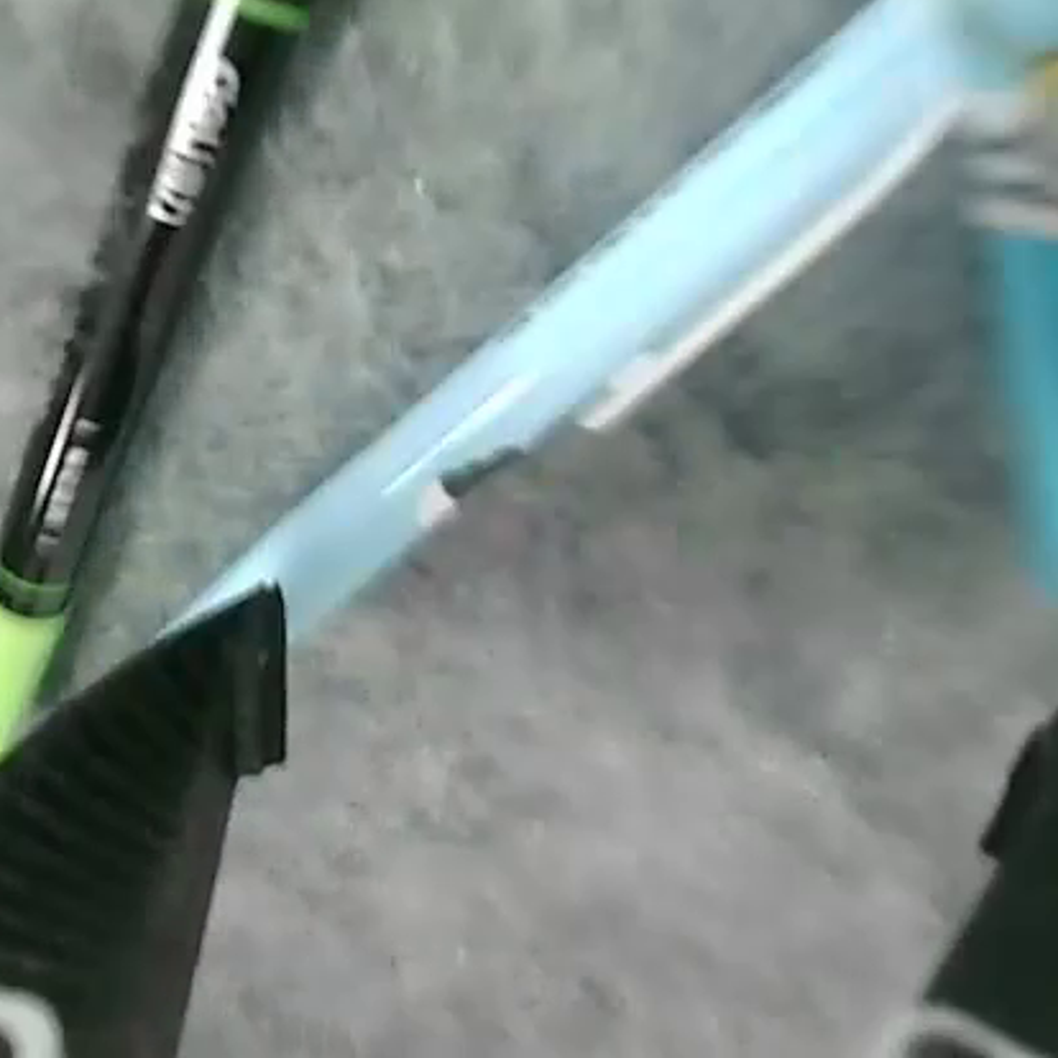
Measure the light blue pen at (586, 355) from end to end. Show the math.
Real size ≈ 8.7 cm
Edge pixels: (289, 615), (947, 40)
Size in the image = √((947 − 289)² + (615 − 40)²) = 874 px
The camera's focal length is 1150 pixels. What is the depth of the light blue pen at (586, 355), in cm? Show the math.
Depth = focal length × real size ÷ size in the image = 1150 × 8.7 ÷ 874 = 11.4 cm
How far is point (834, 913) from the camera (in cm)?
15.7
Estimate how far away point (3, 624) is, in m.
0.127
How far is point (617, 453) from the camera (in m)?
0.123
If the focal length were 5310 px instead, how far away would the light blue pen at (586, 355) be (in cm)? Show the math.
Depth = focal length × real size ÷ size in the image = 5310 × 8.7 ÷ 874 = 52.9 cm
